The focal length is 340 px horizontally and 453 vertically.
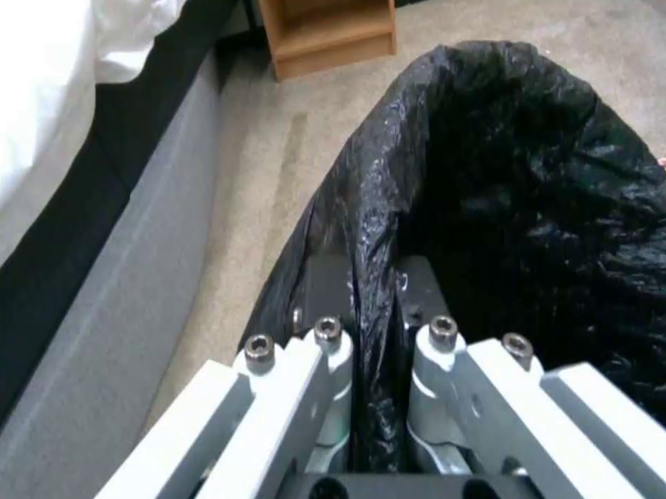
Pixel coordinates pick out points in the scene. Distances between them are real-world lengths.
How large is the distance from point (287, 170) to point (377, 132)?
2.381 ft

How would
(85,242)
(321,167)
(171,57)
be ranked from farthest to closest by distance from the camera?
1. (321,167)
2. (171,57)
3. (85,242)

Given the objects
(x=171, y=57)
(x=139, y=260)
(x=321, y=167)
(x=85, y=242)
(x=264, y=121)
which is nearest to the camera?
(x=85, y=242)

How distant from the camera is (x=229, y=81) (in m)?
1.233

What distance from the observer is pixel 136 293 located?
0.504 m

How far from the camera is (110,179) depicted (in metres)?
0.504

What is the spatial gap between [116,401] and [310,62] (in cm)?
92.6

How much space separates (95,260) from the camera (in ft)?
1.537

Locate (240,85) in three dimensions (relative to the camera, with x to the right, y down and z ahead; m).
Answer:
(-0.323, -0.428, 1.193)

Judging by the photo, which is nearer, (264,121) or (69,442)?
(69,442)

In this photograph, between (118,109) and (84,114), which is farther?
(118,109)

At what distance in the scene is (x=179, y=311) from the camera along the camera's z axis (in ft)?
1.986

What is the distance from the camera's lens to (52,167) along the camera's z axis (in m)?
0.365

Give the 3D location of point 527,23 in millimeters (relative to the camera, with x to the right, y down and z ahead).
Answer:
(587, -512, 1036)

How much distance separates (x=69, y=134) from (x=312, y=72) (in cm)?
86.2

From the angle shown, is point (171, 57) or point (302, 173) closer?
point (171, 57)

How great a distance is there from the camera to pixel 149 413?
0.533 meters

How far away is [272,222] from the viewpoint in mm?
749

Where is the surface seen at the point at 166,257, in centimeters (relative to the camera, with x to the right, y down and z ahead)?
(-28.2, 1.1, 58.0)

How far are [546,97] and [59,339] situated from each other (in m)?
0.507

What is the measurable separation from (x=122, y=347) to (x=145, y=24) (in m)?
0.363

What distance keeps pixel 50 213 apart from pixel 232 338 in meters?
0.292

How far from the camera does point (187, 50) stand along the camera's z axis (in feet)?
2.495
